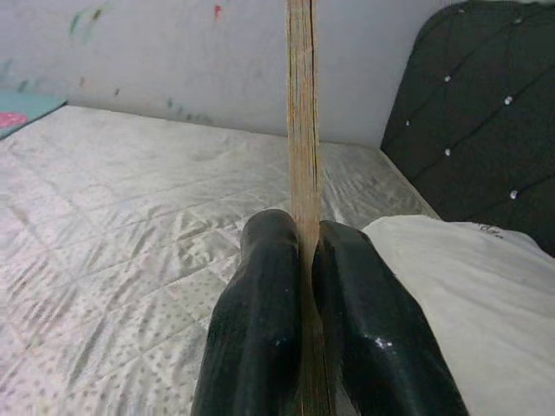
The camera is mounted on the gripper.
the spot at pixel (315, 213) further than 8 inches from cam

no

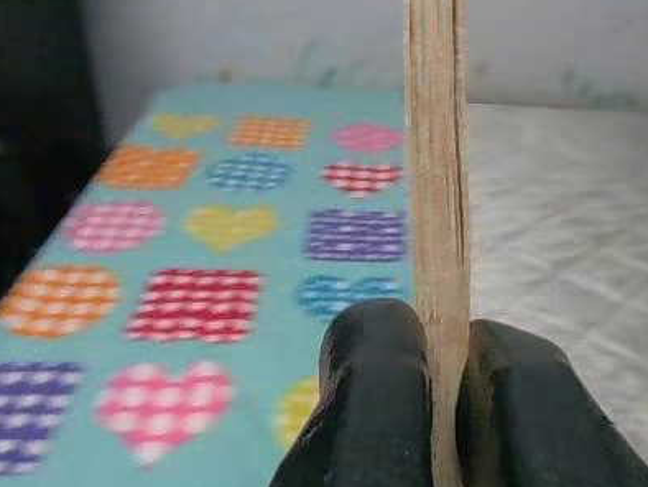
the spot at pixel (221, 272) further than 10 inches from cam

yes

